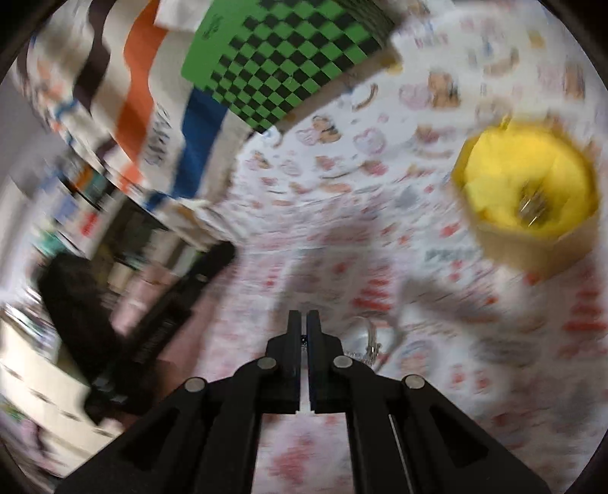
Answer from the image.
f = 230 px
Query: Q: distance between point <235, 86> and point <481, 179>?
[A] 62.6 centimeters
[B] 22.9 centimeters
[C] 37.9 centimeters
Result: [B]
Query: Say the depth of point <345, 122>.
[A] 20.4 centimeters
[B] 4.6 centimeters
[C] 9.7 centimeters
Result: [A]
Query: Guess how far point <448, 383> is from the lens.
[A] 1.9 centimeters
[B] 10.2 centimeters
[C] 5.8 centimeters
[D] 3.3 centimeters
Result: [B]
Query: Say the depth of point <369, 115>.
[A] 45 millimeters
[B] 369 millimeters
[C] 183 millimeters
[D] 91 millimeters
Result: [C]
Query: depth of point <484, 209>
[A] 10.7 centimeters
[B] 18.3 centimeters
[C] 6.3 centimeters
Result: [A]
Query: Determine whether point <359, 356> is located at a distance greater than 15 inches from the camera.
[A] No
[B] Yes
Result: [A]
